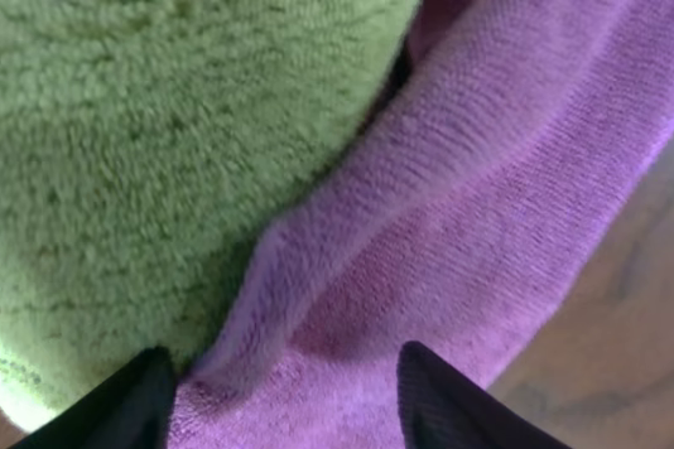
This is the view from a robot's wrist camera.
Please report the left/right offset of the cloth @ (431, 251) from the gripper. [meters]
Answer: 0.041 to the right
wrist view, how much up or down to line the jaws with the cloth @ (431, 251) in meters?
Answer: 0.018 up
how far till the fingertips are even with the cloth @ (431, 251)
[meters] Number only.
Answer: 0.028
